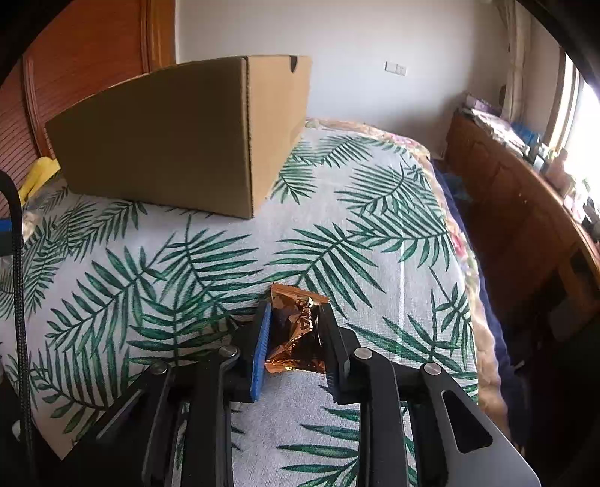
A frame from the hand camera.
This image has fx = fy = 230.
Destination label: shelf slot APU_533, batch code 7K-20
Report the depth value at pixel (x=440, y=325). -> 126 mm.
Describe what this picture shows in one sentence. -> A black gripper holds a small shiny brown packet above a bed with a leaf-patterned cover, with a large cardboard box on the bed and a cluttered wooden cabinet by the window.
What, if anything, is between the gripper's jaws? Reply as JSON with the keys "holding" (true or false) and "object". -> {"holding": true, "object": "small shiny copper-brown wrapped packet"}
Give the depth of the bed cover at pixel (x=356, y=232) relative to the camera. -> 182 mm.
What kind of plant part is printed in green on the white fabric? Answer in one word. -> Leaves
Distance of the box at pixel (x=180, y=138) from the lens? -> 134 mm.
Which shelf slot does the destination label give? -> Shelf slot APU_533
